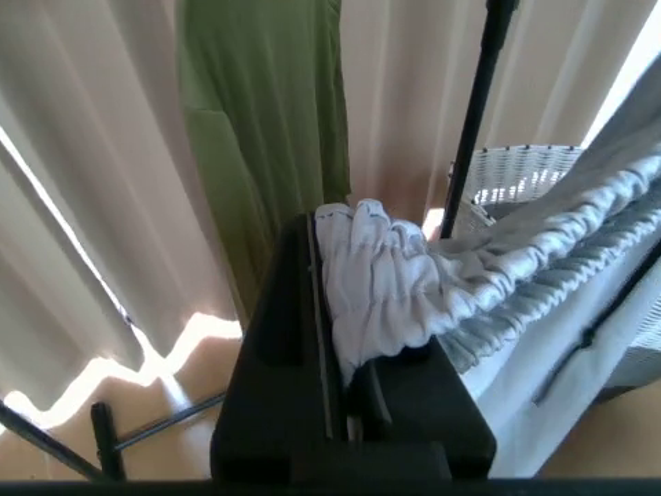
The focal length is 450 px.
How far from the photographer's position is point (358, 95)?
836 mm

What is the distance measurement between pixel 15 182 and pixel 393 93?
664 mm

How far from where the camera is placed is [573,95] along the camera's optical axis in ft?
3.712

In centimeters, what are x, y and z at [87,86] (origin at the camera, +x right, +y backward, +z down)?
(-34.4, -59.8, -22.9)

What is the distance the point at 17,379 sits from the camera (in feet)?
2.865

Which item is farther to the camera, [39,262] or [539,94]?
[539,94]

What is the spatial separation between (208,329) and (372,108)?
67.1 cm

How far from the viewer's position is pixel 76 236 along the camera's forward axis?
0.714m

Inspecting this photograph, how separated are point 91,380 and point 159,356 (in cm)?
17.4

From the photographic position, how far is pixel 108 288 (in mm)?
834

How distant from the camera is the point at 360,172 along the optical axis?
987mm

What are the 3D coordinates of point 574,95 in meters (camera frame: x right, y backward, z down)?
(0.594, -1.134, -0.372)

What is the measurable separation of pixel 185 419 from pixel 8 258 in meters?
0.517

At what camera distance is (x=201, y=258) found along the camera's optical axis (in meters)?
0.931

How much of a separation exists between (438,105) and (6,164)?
0.790m

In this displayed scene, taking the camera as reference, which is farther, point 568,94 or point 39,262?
point 568,94

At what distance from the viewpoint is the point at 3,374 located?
0.844m

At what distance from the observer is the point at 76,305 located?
84.6cm

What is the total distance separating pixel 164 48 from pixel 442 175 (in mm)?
727

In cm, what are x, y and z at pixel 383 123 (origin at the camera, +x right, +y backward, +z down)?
(10.5, -91.3, -25.3)
